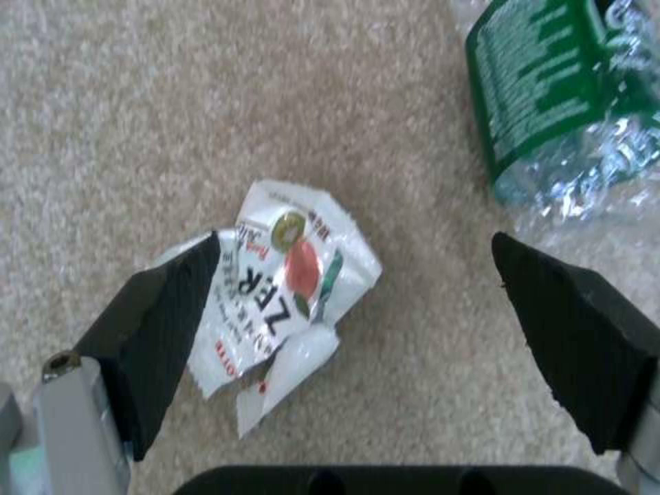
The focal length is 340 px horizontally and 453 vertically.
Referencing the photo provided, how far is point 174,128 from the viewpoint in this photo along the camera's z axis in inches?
5.86

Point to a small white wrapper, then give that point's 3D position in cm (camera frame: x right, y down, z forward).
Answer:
[289, 289], at (-1.7, 1.2, 13.3)

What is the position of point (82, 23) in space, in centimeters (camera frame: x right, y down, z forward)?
(-11.7, -8.0, 15.5)

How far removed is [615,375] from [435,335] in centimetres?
6.8

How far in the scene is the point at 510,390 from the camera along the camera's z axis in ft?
0.448

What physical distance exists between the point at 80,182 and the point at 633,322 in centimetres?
19.3

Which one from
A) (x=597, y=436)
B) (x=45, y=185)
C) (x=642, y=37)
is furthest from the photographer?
(x=45, y=185)

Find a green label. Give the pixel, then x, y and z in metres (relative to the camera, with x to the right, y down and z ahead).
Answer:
[550, 90], at (0.077, -0.042, 0.117)

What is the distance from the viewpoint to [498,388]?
0.137m

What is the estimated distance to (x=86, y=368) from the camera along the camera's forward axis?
67mm

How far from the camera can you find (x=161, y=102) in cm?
15.1

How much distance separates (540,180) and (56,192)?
0.201 meters

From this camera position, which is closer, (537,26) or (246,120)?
(537,26)

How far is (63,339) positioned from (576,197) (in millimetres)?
206

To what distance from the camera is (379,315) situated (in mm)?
140

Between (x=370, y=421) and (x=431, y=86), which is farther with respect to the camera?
(x=431, y=86)

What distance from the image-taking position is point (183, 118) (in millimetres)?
150

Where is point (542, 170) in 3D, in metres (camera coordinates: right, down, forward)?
(0.080, -0.022, 0.126)

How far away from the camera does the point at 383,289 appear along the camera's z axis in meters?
0.142
